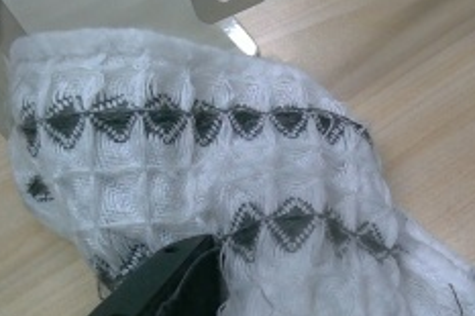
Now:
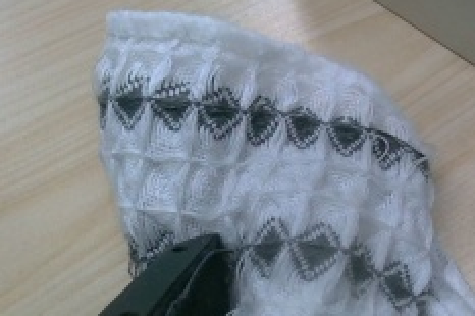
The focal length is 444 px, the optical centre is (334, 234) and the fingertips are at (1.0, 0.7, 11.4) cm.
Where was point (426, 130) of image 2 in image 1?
[354, 105]
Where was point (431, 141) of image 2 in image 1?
[361, 114]
